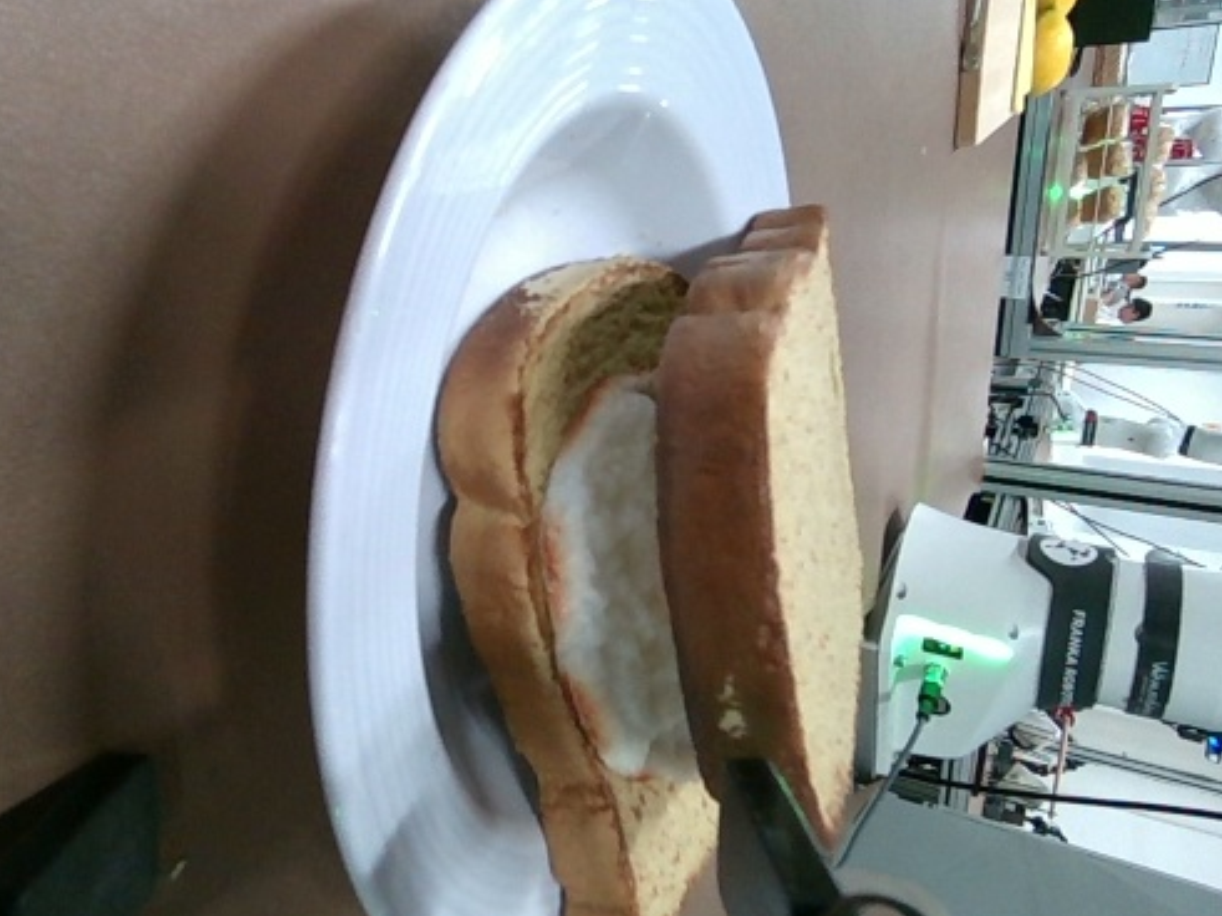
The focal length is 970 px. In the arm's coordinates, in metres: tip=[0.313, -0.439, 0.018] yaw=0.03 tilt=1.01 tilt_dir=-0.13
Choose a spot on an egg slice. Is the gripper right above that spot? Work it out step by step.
Egg slice: at (593, 586)
Spot straight below the gripper: (437, 811)
Offset right in the picture ≈ 0.041 m
Offset up in the picture ≈ 0.029 m
Picture right, in the arm's axes = (cos(yaw), sin(yaw)) = (cos(0.03), sin(0.03)) = (1.000, 0.030)
Picture up, in the arm's axes = (-sin(yaw), cos(yaw)) = (-0.030, 1.000)
Move = offset right * picture right + offset up * picture up = 0.041 * (1.000, 0.030) + 0.029 * (-0.030, 1.000) = (0.040, 0.030) m
Target = tip + move = (0.313, -0.439) + (0.040, 0.030) = (0.353, -0.409) m
Length of the move = sqrt(0.040^2 + 0.030^2) = 0.050 m
Lined up (within 0.02 m)? 0.050 >= 0.02, so no
